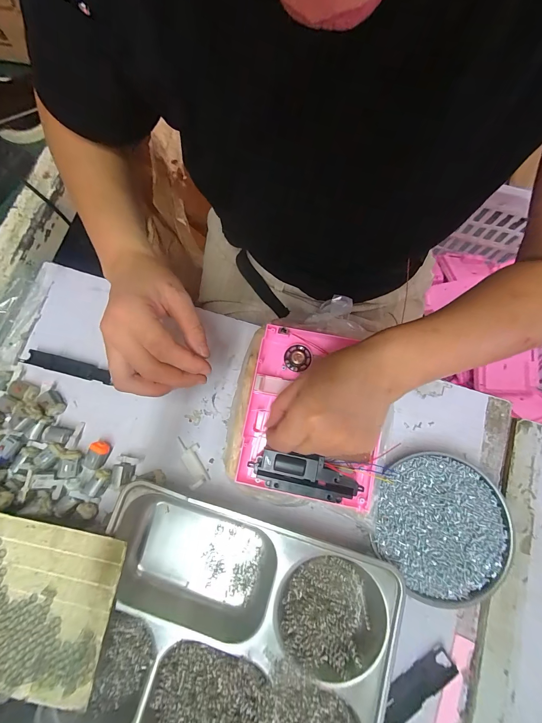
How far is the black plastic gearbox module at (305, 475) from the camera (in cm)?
27.9
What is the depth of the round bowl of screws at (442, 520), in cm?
29.7
